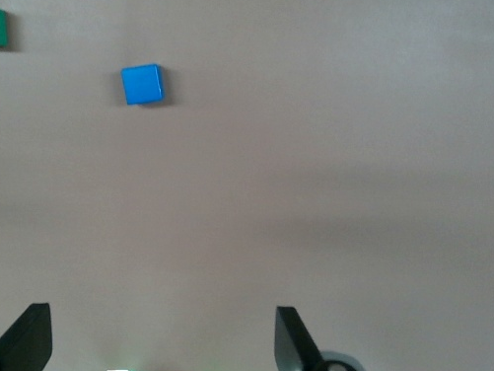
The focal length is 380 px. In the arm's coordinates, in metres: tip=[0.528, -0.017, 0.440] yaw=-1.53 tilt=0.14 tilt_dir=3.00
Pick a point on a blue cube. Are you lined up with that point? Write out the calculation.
Blue cube: pixel (143, 85)
Going straight down, the gripper lands at: (189, 144)
Error right in the image ≈ -0.060 m
Error up in the image ≈ 0.091 m
Image right, in the arm's axes = (cos(yaw), sin(yaw)) = (cos(-1.53), sin(-1.53)) = (0.041, -0.999)
Image up, in the arm's axes = (-sin(yaw), cos(yaw)) = (0.999, 0.041)
Move = error right × image right + error up × image up = -0.060 × (0.041, -0.999) + 0.091 × (0.999, 0.041) = (0.088, 0.064) m
New position = tip + move = (0.528, -0.017) + (0.088, 0.064) = (0.616, 0.047) m
Length of the move = √(0.088² + 0.064²) = 0.109 m
Lined up (within 0.02 m)? 0.109 ≥ 0.02, so no
